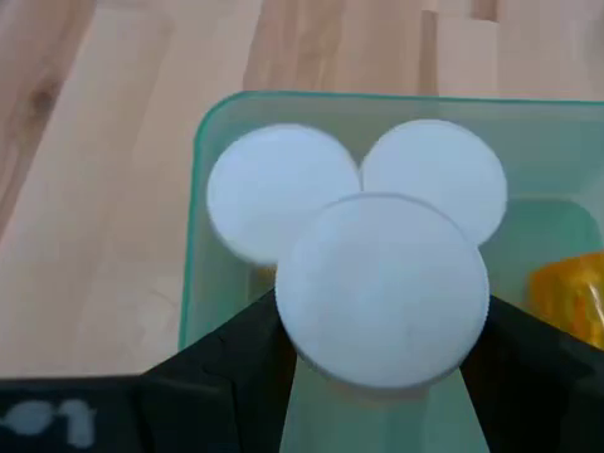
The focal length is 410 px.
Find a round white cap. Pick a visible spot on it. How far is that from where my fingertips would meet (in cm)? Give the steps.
Where the fingertips would meet: pixel (379, 302), depth ≈ 11.0 cm
Round white cap: pixel (381, 290), depth ≈ 8.7 cm
Ahead = object depth - fingertip depth = 8.7 - 11.0 = -2.3 cm
Right of the fingertips ≈ -0.2 cm
Down from the fingertips ≈ -0.6 cm
Total distance = √(ahead² + right² + down²) = √((-2.3)² + (-0.2)² + (-0.6)²) = 2.4 cm
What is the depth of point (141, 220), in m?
0.192
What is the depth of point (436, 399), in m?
0.179
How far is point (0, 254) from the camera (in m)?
0.180
